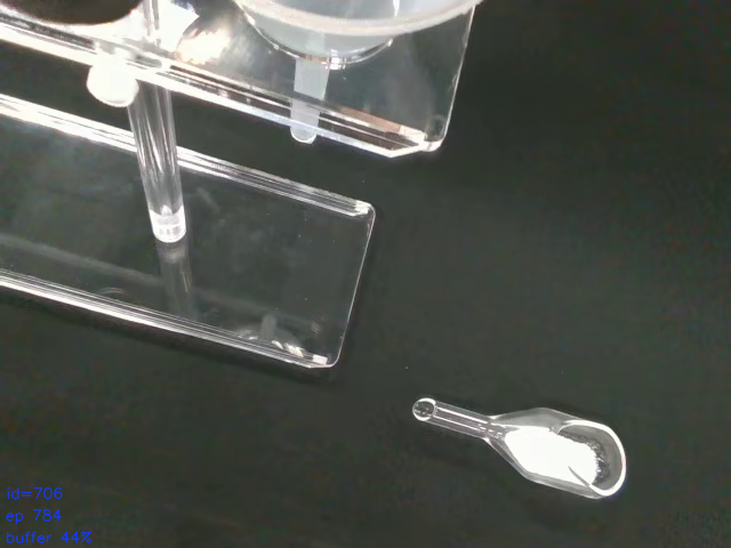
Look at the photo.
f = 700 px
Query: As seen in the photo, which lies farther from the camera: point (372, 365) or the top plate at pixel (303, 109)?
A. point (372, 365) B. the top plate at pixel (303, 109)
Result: A. point (372, 365)
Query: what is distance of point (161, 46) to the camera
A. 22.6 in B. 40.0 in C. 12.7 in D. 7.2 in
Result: D. 7.2 in
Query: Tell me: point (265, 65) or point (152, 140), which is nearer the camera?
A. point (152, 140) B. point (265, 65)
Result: B. point (265, 65)
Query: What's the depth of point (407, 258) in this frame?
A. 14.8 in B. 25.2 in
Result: A. 14.8 in
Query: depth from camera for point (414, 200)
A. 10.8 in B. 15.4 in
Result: B. 15.4 in
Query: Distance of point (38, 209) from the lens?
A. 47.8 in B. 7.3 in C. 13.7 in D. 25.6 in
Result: C. 13.7 in
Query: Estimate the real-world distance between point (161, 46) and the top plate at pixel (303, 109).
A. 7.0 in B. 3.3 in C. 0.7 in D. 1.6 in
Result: D. 1.6 in
